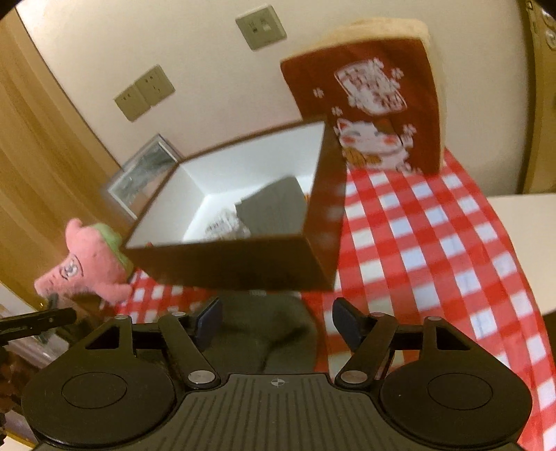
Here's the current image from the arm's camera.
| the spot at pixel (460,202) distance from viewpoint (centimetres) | 29.8 |
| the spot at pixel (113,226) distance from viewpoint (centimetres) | 62.3 |
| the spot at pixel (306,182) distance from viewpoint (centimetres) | 46.5 |
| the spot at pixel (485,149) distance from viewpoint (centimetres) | 57.1 |
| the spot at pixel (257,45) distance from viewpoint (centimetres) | 44.9 |
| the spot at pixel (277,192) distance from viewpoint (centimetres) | 46.1 |
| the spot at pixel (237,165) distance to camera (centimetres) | 49.4 |
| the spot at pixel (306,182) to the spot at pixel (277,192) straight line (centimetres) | 5.7 |
